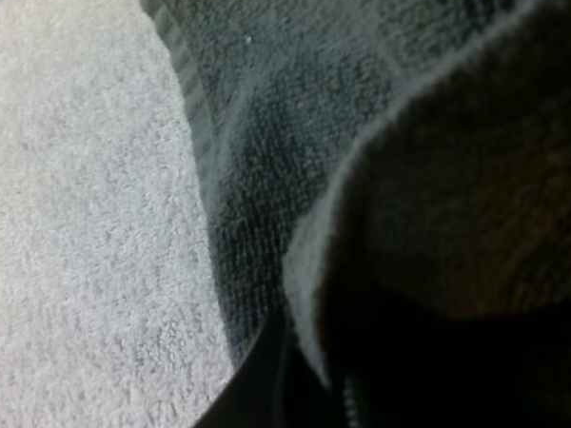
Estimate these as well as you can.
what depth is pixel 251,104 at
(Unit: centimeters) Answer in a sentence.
Pixel 251,104 has a depth from the camera of 16.0 centimetres.
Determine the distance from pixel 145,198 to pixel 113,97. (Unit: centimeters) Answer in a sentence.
The Euclidean distance from pixel 145,198 to pixel 113,97 measures 3.9 centimetres.
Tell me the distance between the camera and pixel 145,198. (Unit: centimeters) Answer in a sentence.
The distance between the lens and pixel 145,198 is 18.6 centimetres.
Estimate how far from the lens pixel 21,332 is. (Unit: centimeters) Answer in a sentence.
The distance from the camera to pixel 21,332 is 20.6 centimetres.
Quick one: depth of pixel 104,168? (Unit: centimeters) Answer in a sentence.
The depth at pixel 104,168 is 19.7 centimetres.
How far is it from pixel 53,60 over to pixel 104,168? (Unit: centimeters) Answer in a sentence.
Taking depth into account, pixel 53,60 and pixel 104,168 are 5.2 centimetres apart.
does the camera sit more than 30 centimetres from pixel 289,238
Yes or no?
no
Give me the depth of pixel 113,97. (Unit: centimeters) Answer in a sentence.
The picture puts pixel 113,97 at a depth of 19.9 centimetres.
